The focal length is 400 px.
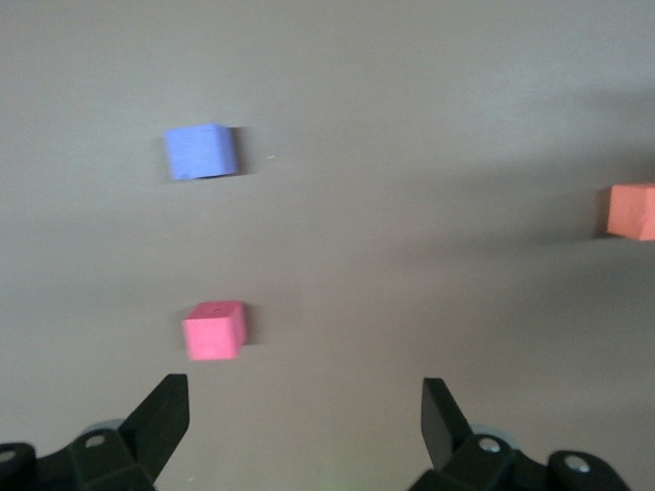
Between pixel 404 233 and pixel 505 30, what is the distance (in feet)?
0.90

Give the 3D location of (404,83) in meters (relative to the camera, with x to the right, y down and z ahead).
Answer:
(0.092, -0.207, 0.492)

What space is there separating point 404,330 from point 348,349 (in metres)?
0.09

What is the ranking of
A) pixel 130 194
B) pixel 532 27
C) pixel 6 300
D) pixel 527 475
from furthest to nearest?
pixel 6 300, pixel 130 194, pixel 532 27, pixel 527 475

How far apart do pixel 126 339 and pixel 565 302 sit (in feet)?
2.08

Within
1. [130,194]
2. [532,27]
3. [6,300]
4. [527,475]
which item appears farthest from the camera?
[6,300]

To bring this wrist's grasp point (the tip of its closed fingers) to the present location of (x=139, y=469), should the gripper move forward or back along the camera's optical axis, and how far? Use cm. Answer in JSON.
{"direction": "back", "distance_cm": 7.8}

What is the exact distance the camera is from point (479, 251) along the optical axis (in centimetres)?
53.9

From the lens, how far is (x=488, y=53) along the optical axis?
481 mm

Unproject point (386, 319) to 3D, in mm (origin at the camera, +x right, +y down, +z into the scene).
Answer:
(79, 99, 565)

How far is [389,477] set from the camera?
627mm

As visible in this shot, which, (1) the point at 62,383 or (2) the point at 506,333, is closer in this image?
(2) the point at 506,333

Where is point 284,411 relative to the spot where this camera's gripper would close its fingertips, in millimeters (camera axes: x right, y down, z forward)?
(-61, 185, 440)

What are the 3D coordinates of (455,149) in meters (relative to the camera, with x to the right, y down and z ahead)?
(0.161, -0.129, 0.509)

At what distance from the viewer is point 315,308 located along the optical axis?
0.56 m

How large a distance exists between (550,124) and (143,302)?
60.0 centimetres

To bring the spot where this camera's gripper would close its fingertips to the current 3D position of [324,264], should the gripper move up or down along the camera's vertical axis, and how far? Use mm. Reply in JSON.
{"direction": "up", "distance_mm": 42}

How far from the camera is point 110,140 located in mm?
517

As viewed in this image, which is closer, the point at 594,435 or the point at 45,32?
the point at 45,32

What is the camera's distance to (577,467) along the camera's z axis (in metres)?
0.09

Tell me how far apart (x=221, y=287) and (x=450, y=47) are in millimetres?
433

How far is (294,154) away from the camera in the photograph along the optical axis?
0.52 meters

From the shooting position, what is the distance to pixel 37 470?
0.10 m

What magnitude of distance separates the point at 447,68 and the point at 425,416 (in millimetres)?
458

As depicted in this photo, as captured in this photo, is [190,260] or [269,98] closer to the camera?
[269,98]

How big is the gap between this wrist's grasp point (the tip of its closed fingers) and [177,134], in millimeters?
390

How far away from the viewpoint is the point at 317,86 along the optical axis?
49.5cm
